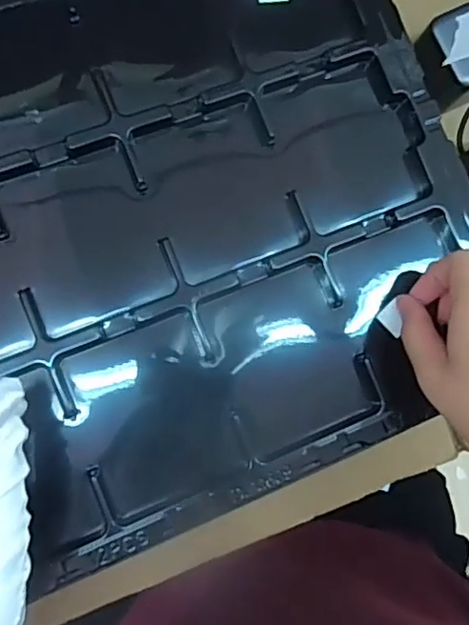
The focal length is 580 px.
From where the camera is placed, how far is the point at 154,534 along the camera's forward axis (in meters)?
0.308

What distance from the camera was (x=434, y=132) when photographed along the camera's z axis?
0.353 meters

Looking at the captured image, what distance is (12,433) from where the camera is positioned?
0.840 ft

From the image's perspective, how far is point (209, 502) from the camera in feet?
1.034

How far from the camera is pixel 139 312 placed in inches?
12.75

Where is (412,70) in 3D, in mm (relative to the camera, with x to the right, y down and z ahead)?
(109, -149, 351)

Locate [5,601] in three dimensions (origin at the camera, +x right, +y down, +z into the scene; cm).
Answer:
(-9.3, 11.8, 23.7)

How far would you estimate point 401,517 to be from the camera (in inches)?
20.06

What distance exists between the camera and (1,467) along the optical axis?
0.249 m

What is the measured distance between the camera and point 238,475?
31.8 centimetres

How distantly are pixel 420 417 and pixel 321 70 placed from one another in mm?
216

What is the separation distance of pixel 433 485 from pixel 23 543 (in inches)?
16.74

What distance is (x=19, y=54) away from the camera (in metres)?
0.579

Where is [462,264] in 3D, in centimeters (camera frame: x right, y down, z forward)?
(12.0, -2.6, 30.3)
